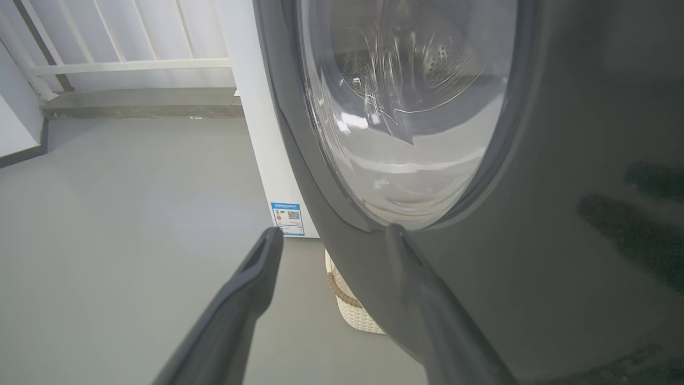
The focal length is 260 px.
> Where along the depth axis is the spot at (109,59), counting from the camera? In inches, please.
Around 47in.
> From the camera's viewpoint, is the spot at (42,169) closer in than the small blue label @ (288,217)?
No.
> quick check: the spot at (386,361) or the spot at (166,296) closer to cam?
The spot at (386,361) is closest.
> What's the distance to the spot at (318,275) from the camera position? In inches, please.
Estimated at 23in.
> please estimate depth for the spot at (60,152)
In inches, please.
I'd estimate 42in.
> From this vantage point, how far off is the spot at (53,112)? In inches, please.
I'd estimate 49in.
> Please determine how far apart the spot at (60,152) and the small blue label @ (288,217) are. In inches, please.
About 47in apart.
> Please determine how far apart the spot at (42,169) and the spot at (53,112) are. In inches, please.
~19in
